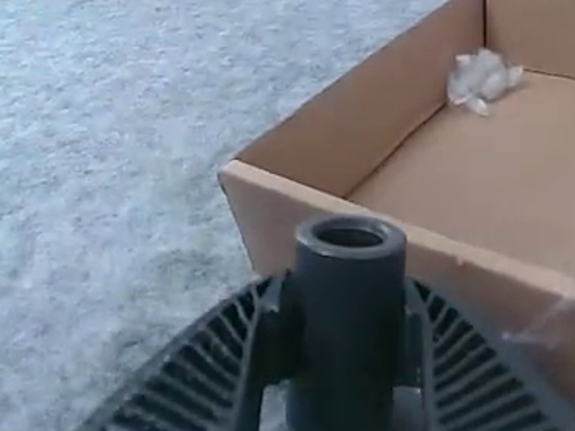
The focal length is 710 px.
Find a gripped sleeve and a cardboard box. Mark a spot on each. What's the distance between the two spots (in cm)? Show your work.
Gripped sleeve: pixel (347, 331), depth ~ 11.1 cm
Cardboard box: pixel (386, 110), depth ~ 25.1 cm
Gap in the image plane ~ 4.2 cm
Depth gap = 25.1 - 11.1 = 14.0 cm
Total distance = sqrt(gap in the image plane**2 + depth gap**2) = sqrt(4.2**2 + 14.0**2) = 14.6 cm
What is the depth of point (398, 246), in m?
0.113
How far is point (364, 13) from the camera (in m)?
0.385
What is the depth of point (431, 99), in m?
0.274
